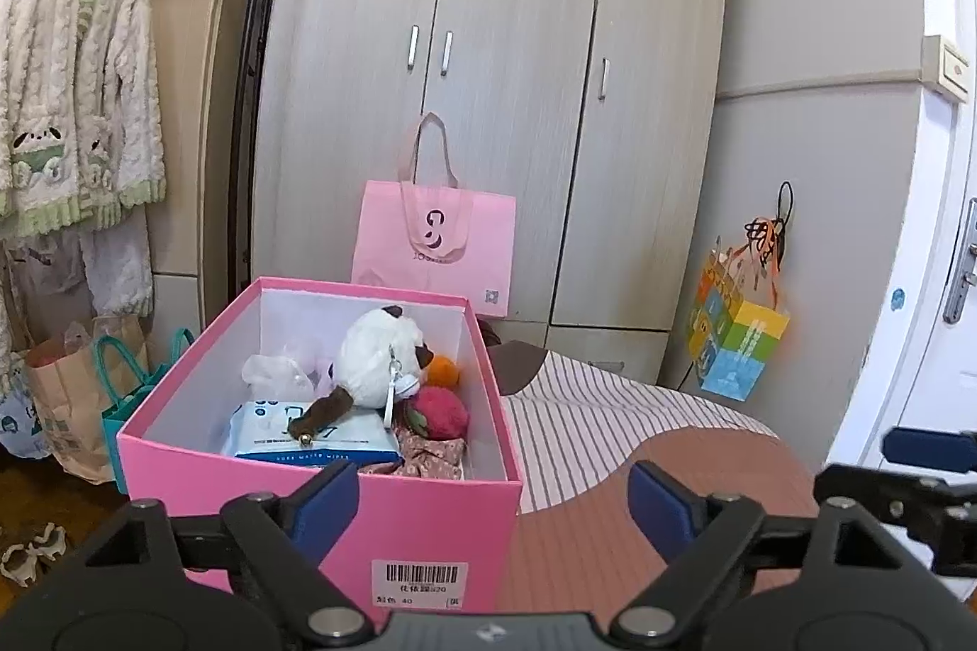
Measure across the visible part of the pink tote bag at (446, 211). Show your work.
Physical size: about 30.9 cm
Edges: (363, 198), (514, 222)
Size in pixels = sqrt((514 - 363)^2 + (222 - 198)^2) = 153 px
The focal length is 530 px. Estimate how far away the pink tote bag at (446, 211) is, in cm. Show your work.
Depth = focal length * physical size / size in pixels = 530 * 30.9 / 153 = 107.0 cm
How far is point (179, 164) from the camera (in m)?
1.06
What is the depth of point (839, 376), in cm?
73.4
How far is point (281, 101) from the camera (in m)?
0.97
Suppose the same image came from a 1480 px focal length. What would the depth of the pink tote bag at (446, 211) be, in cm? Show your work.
Depth = focal length * physical size / size in pixels = 1480 * 30.9 / 153 = 298.9 cm
